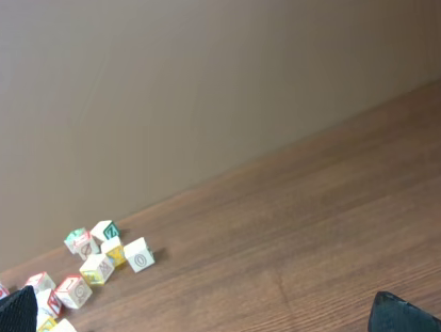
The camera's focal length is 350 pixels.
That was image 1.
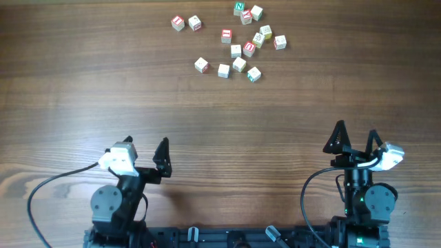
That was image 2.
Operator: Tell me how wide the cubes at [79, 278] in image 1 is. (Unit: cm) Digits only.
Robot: 4.0
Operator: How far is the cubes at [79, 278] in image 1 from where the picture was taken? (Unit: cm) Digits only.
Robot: 46.1
